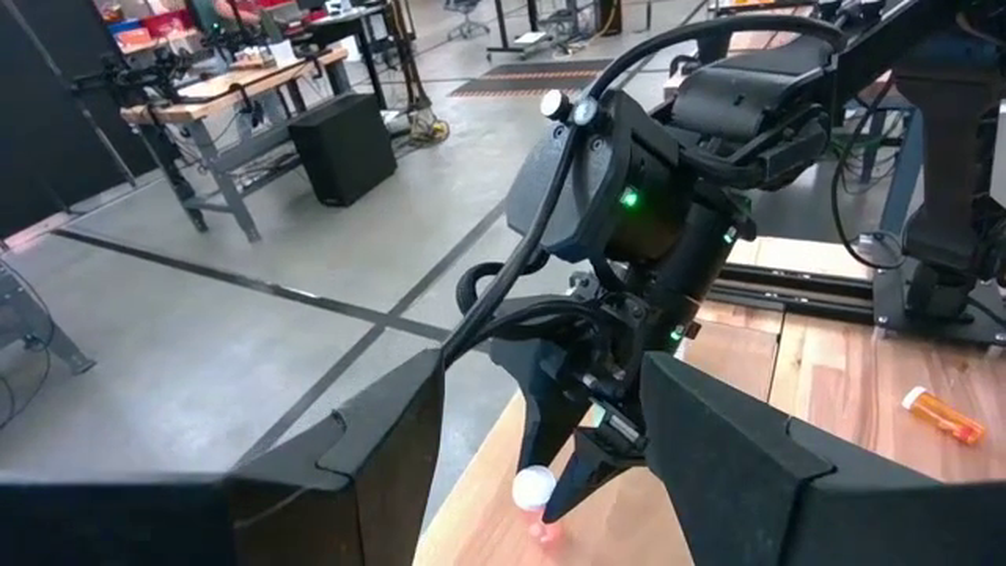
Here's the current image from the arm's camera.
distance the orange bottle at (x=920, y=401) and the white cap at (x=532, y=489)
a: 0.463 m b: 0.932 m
a: 0.463 m
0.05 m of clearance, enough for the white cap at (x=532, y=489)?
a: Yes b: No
a: Yes
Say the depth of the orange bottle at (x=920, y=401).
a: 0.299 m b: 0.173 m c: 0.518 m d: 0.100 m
c: 0.518 m
